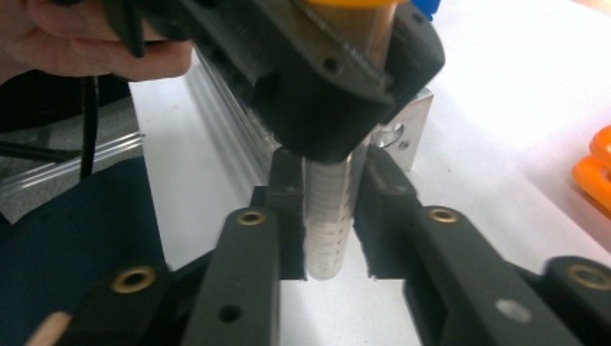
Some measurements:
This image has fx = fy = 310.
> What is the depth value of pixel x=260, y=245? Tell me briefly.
Judging by eye, pixel x=260, y=245 is 6cm from the camera.
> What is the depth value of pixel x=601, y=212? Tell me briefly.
Judging by eye, pixel x=601, y=212 is 20cm from the camera.
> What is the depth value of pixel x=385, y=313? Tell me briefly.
Judging by eye, pixel x=385, y=313 is 18cm from the camera.
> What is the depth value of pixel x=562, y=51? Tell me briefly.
Judging by eye, pixel x=562, y=51 is 31cm from the camera.
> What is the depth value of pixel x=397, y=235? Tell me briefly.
Judging by eye, pixel x=397, y=235 is 8cm from the camera.
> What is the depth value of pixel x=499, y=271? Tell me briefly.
Judging by eye, pixel x=499, y=271 is 6cm from the camera.
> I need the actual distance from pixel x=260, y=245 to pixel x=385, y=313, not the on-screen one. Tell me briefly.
Pixel x=260, y=245 and pixel x=385, y=313 are 14cm apart.
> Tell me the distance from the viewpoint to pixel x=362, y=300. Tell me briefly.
The range from the camera to pixel x=362, y=300 is 18cm.
